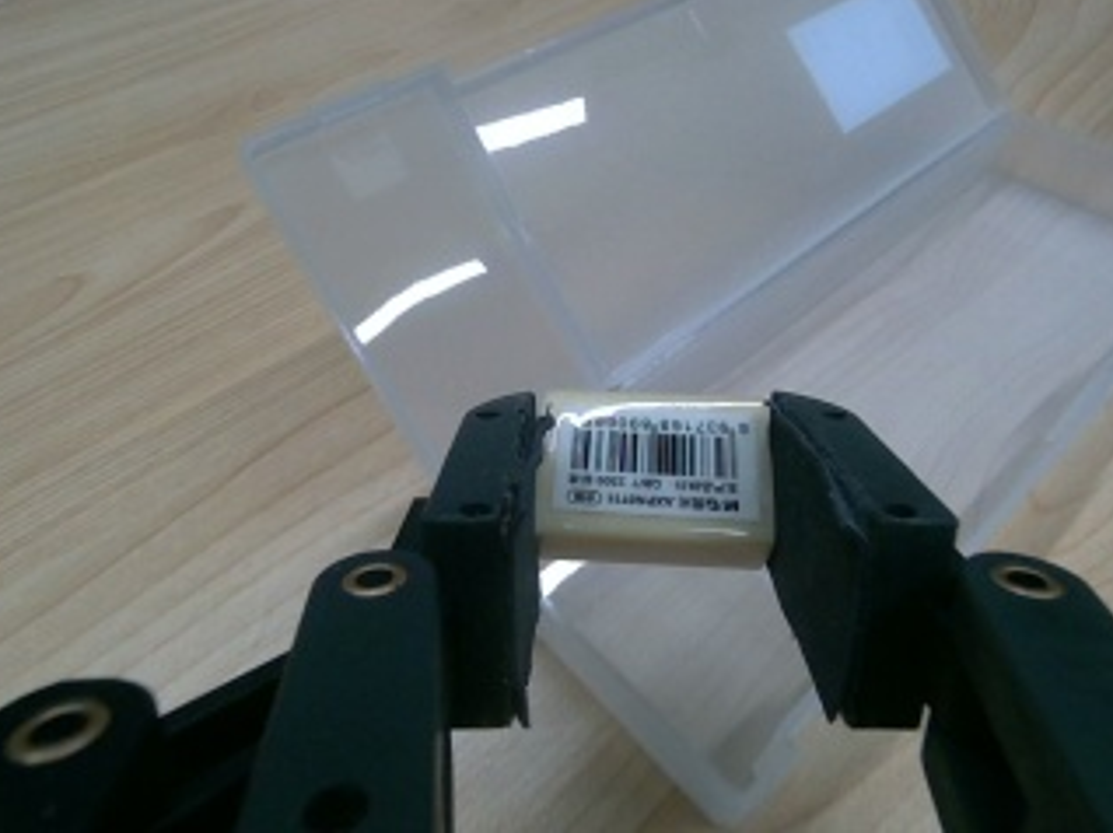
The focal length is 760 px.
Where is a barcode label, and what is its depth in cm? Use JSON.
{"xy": [652, 456], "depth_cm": 9.6}
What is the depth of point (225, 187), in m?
0.248
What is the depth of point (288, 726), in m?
0.053
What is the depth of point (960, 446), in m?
0.173
